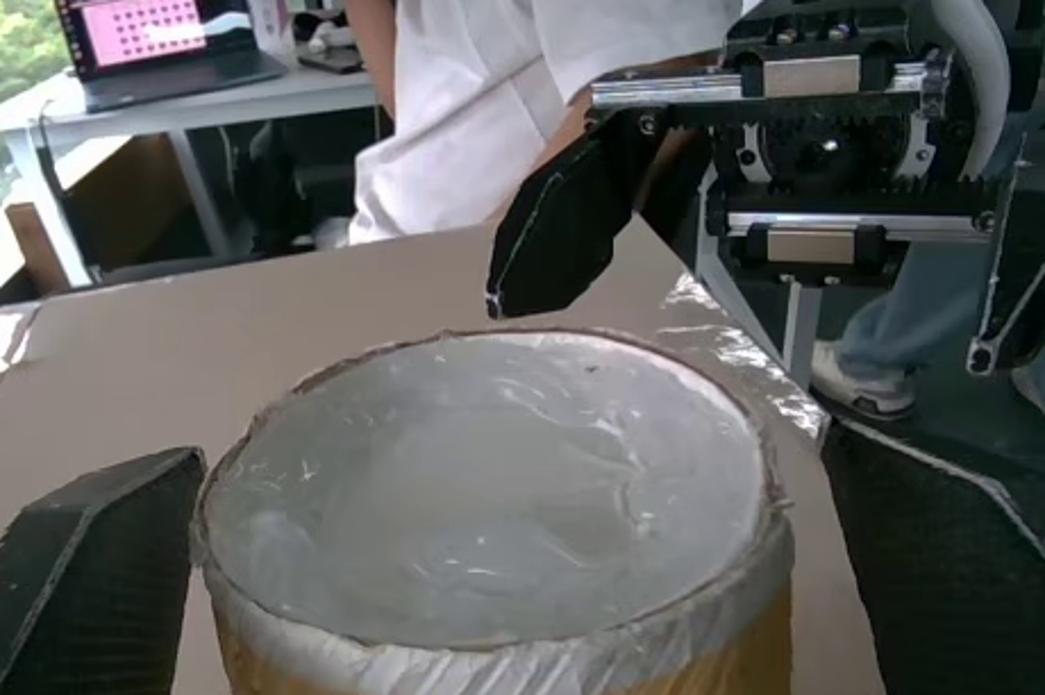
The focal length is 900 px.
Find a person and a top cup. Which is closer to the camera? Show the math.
Person: pixel (546, 35), depth ≈ 75.4 cm
Top cup: pixel (500, 621), depth ≈ 6.9 cm
Comparison: 6.9 < 75.4
Closer: top cup
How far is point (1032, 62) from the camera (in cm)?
20.6
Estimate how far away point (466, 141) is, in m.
0.815
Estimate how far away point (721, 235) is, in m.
0.212
